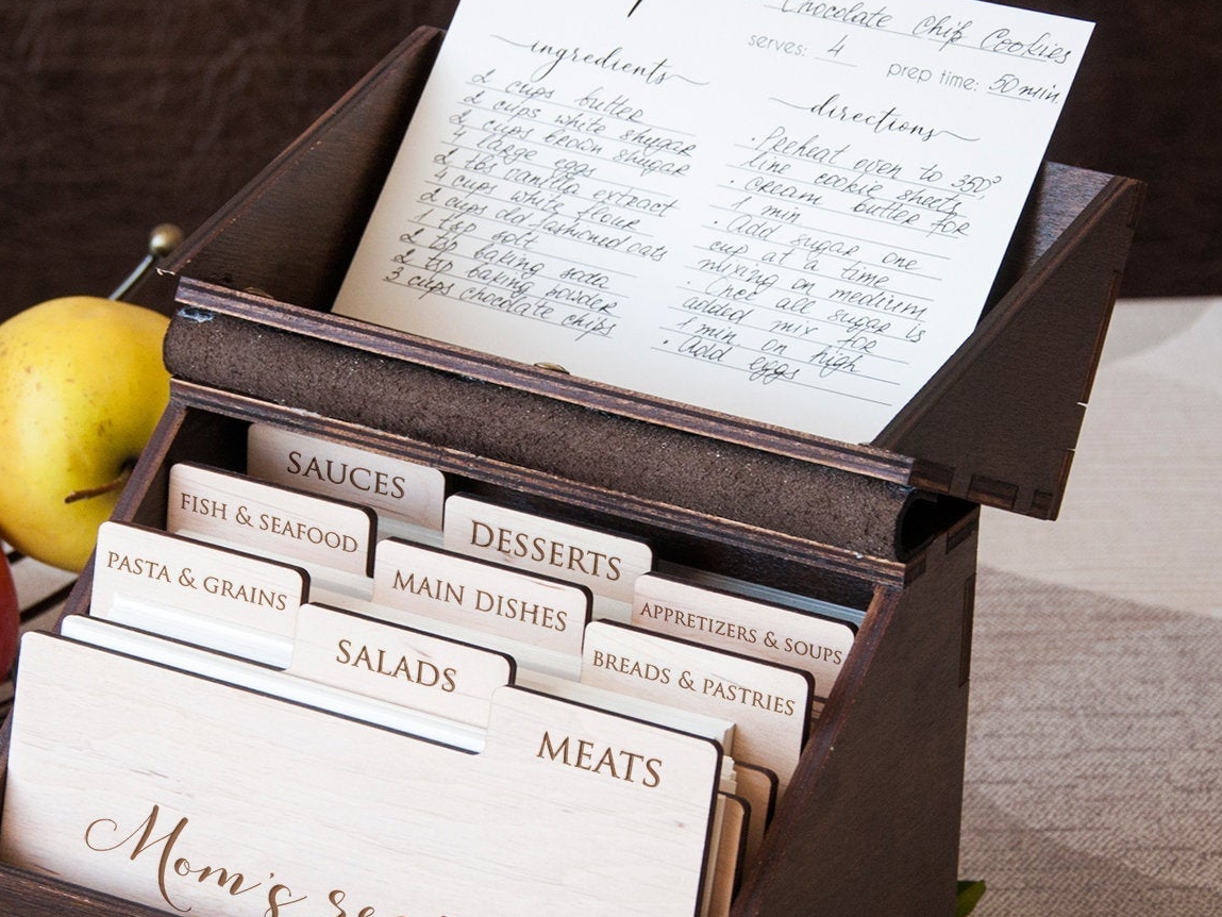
> Any idea how far the light wood divider card at (x=375, y=832) is from the open lid at (x=616, y=428)? Tell me briefly.
About 105 millimetres.
> What's the real length of the open lid at (x=616, y=428), longest dimension? Tell me briefly.
My estimate is 211 millimetres.
> What's the camera's distance to the wooden recipe box at (x=803, y=913)? Tell me briefly.
Maybe 727 millimetres.
